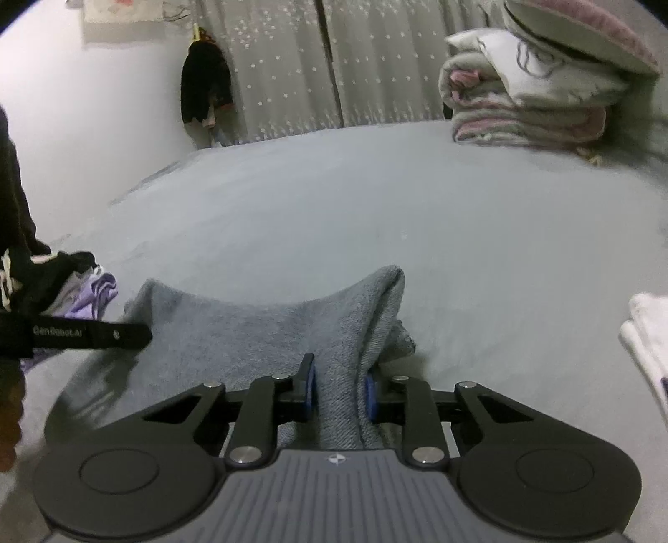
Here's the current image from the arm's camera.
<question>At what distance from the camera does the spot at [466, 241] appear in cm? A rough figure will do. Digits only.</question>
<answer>30</answer>
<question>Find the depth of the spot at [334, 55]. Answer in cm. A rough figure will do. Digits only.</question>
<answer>190</answer>
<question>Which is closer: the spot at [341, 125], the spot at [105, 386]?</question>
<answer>spot at [105, 386]</answer>
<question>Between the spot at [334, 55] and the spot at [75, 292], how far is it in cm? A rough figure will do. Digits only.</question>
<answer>243</answer>
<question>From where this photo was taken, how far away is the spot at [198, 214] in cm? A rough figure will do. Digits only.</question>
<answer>57</answer>
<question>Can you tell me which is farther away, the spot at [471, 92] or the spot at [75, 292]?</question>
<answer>spot at [471, 92]</answer>
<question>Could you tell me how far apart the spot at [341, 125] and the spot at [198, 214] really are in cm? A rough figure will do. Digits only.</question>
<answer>205</answer>
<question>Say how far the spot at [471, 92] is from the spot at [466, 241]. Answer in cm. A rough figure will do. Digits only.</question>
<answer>68</answer>
